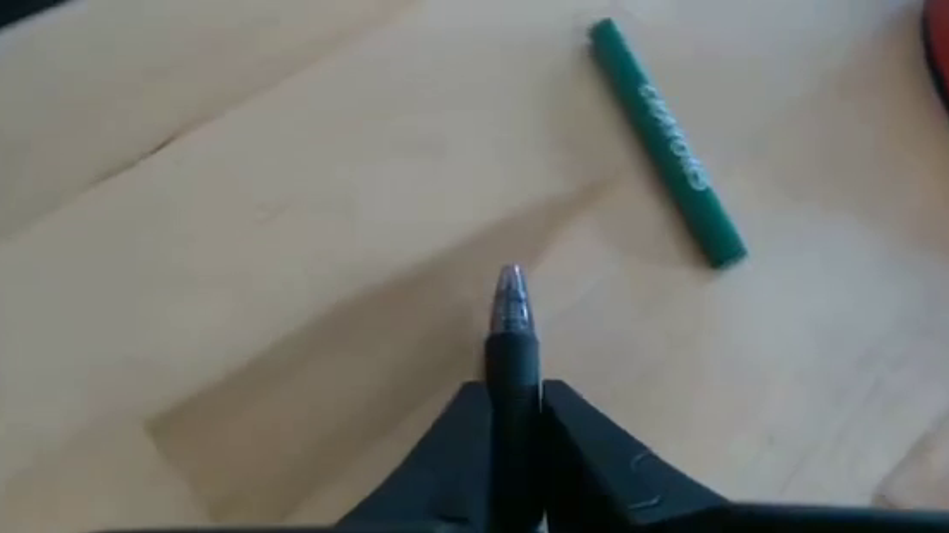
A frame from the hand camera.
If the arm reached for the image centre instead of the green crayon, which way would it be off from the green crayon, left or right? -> left
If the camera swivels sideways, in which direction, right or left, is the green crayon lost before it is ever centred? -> left
